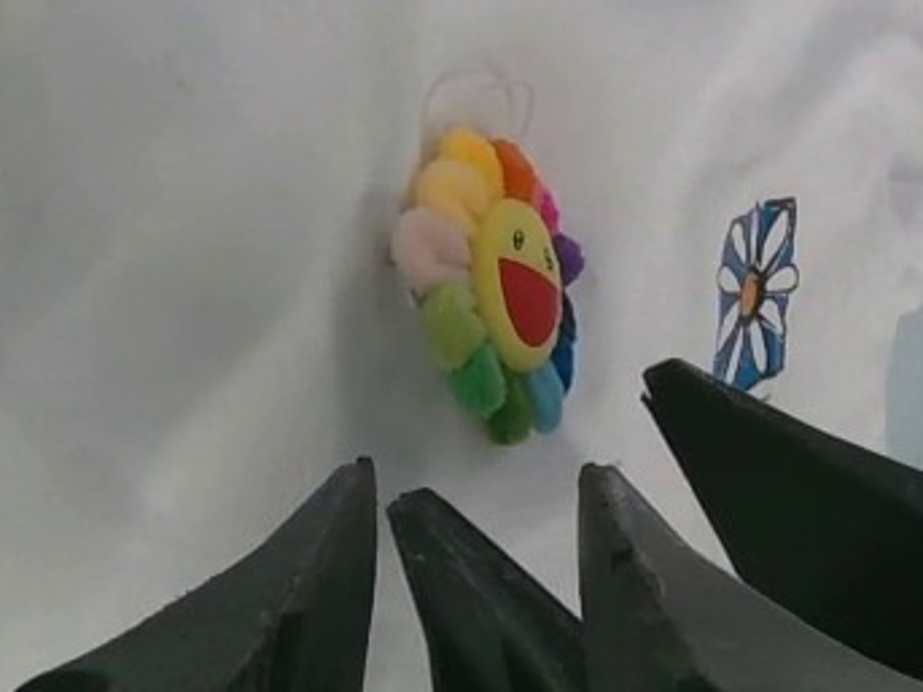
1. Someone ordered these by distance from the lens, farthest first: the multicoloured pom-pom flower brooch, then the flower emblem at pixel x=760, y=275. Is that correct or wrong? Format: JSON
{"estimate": "wrong"}
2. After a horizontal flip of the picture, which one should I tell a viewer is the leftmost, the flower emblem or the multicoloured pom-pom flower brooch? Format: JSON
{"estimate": "the flower emblem"}
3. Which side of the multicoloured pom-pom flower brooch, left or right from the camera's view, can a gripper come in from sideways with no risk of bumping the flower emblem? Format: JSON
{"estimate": "left"}
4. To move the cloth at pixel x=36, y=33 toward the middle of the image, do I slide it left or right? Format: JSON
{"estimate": "right"}
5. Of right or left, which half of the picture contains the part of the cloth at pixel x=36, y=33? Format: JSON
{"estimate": "left"}
